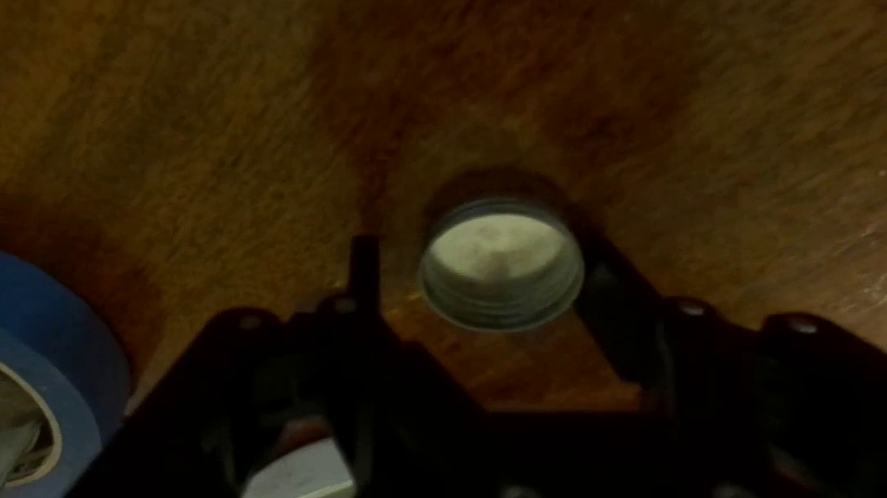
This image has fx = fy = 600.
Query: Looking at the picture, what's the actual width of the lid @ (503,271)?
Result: 4.4 cm.
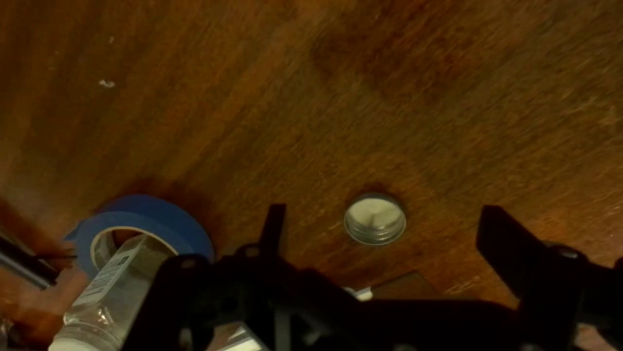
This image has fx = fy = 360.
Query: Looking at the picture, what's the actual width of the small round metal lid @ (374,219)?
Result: 4.6 cm.
